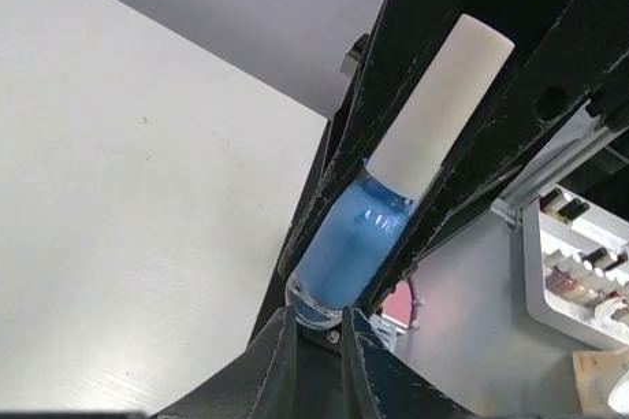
**In a Cartesian frame with y pointing up over the image, would subtracting the y of the small blue bottle near (365,221) from the y of the white cap near (410,152) give a positive or negative number?**
positive

**Sorting the small blue bottle near (365,221) and the white cap near (410,152) by pixel row counted from the top, smallest first, which ends up first in the list: the small blue bottle near (365,221) or the white cap near (410,152)?**
the white cap

**Which half of the picture would contain the white cap near (410,152), right or left, after a flip that keeps the left and right edges where they are?**
right

